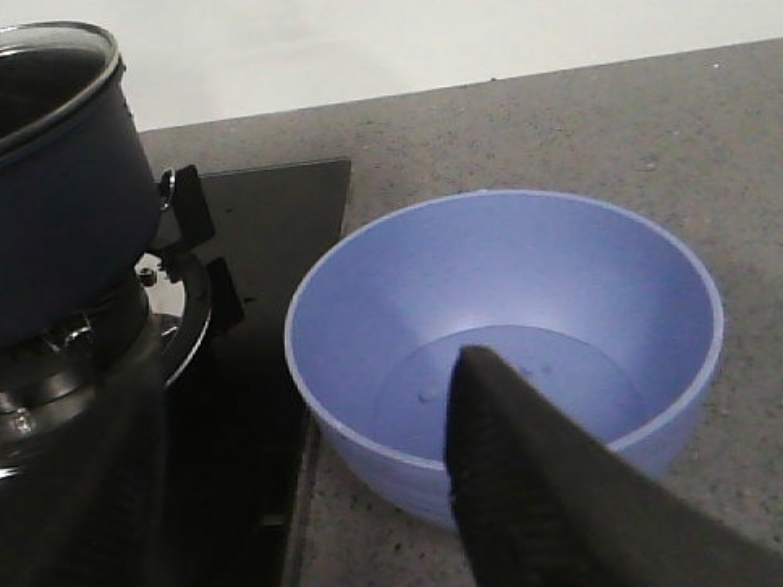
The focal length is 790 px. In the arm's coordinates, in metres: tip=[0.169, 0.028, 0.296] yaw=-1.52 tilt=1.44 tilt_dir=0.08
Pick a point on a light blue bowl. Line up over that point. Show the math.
Light blue bowl: pixel (591, 299)
Spot straight below the gripper: below the picture
Error right in the picture ≈ 0.093 m
Error up in the picture ≈ 0.186 m
Picture right, in the arm's axes = (cos(yaw), sin(yaw)) = (cos(-1.52), sin(-1.52)) = (0.051, -0.999)
Picture up, in the arm's axes = (-sin(yaw), cos(yaw)) = (0.999, 0.051)
Move = error right × picture right + error up × picture up = 0.093 × (0.051, -0.999) + 0.186 × (0.999, 0.051) = (0.191, -0.083) m
Target = tip + move = (0.169, 0.028) + (0.191, -0.083) = (0.360, -0.055) m
Distance to move = √(0.191² + (-0.083)²) = 0.208 m
Lined up to begin with (within 0.02 m)? 0.208 ≥ 0.02, so no
